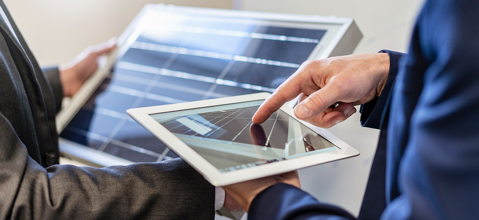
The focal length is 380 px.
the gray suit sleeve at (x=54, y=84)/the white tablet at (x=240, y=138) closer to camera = the white tablet
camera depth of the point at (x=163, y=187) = 46 centimeters
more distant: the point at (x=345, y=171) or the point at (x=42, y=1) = the point at (x=42, y=1)
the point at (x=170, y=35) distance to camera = 84 centimeters
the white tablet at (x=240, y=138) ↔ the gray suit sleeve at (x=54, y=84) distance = 60 centimeters
